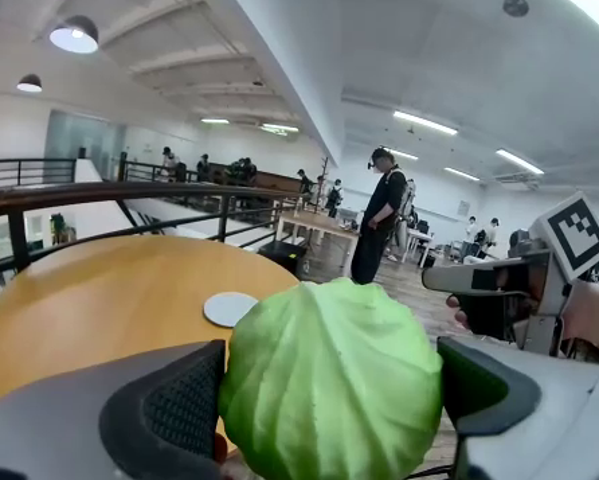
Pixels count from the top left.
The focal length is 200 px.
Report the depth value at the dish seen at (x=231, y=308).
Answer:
Roughly 0.537 metres.
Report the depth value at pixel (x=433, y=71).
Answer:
Roughly 2.356 metres.
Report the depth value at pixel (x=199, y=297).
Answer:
Roughly 0.562 metres.
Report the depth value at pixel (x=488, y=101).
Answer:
Roughly 2.276 metres.
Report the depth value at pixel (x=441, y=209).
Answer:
Roughly 5.944 metres.
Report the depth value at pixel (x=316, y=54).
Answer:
Roughly 2.079 metres.
